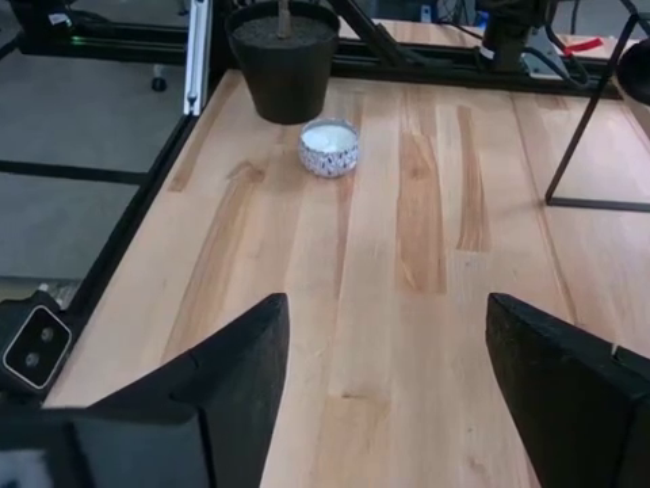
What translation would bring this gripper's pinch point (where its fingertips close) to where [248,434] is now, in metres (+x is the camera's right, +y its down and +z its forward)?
(-0.031, 0.015, -0.030)

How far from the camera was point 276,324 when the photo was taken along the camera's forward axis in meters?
0.09

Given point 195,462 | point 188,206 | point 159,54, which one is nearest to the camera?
point 195,462

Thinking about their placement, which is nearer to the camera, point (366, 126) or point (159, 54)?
point (366, 126)

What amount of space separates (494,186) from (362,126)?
0.16 m

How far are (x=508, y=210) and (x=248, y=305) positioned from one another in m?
0.26

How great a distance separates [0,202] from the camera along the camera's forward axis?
163.7 cm

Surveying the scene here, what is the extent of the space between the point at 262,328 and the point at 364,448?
229 mm

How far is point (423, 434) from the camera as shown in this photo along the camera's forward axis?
0.28m

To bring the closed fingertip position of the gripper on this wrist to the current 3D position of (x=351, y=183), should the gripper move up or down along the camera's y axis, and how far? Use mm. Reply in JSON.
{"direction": "up", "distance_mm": 79}

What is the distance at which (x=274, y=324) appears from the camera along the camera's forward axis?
0.293ft

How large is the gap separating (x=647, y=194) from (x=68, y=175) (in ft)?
6.04

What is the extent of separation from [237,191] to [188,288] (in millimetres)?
115

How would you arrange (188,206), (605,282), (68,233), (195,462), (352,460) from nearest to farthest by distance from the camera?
(195,462)
(352,460)
(605,282)
(188,206)
(68,233)

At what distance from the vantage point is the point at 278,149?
479mm

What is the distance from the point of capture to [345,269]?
374 mm

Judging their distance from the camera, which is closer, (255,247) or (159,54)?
(255,247)

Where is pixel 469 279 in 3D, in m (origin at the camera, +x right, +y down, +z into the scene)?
(0.121, 0.030, 0.364)

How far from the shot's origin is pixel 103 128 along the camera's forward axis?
192.2 centimetres

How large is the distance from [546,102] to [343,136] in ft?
0.95

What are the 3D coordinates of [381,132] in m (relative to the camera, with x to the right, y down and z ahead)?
(0.064, -0.127, 0.499)

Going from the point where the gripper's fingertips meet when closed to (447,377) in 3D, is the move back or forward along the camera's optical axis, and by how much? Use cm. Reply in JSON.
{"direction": "forward", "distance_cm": 20.2}

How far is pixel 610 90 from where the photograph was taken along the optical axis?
1.762 feet

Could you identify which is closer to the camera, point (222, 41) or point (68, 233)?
point (222, 41)

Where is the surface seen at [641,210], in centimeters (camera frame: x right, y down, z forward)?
(31.2, -3.3, 41.4)

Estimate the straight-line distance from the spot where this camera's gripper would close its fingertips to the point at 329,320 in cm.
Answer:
23.8

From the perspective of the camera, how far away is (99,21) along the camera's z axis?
60.7cm
